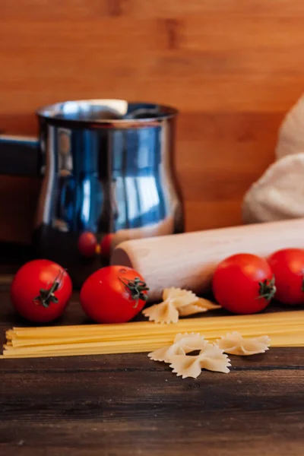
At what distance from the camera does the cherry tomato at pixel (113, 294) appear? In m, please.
0.558 m.
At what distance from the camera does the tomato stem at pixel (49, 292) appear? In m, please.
0.554 m.
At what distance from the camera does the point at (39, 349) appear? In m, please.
0.532 m.
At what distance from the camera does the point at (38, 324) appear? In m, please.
0.569 m.
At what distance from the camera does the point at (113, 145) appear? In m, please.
0.617 m.
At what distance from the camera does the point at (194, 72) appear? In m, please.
0.730 m.
